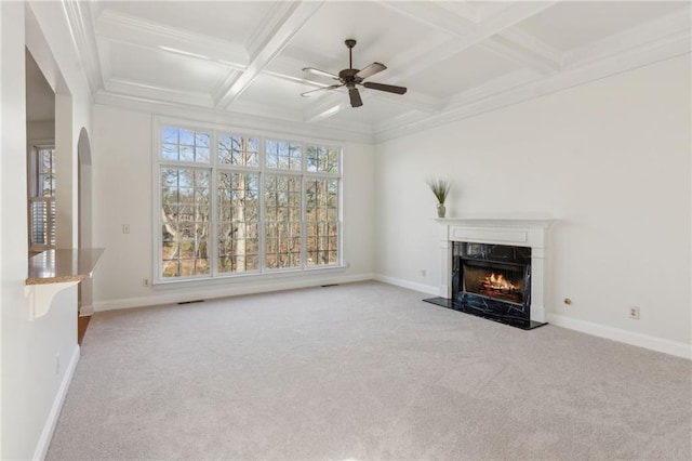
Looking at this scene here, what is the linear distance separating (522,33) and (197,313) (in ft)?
15.6

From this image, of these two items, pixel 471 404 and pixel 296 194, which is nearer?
pixel 471 404

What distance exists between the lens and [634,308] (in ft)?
12.0

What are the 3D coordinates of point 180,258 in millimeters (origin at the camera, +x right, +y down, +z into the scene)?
(-2427, 403, 5477)

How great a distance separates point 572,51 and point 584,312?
2761mm

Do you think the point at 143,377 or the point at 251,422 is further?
the point at 143,377

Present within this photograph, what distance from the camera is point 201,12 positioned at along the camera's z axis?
3.22 meters

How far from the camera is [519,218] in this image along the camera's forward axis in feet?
15.3

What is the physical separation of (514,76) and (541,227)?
182 centimetres

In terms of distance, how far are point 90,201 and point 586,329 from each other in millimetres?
5991

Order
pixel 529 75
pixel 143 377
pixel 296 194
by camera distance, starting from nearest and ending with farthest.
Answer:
pixel 143 377
pixel 529 75
pixel 296 194

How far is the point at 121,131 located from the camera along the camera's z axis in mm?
4938

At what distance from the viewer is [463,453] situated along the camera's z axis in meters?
1.98

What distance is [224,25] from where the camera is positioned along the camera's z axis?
344cm

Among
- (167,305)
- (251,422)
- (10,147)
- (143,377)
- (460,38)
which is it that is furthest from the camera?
(167,305)

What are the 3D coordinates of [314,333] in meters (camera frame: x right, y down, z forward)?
(-0.34, 1.09, 3.96)

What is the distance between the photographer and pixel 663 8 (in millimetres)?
3135

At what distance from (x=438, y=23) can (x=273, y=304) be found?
390cm

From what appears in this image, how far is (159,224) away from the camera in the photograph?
5238 millimetres

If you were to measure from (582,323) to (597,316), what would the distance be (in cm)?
17

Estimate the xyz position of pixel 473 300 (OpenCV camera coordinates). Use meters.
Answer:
(1.77, 0.97, 5.23)

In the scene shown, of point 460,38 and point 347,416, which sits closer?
point 347,416

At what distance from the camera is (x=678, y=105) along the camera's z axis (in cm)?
337
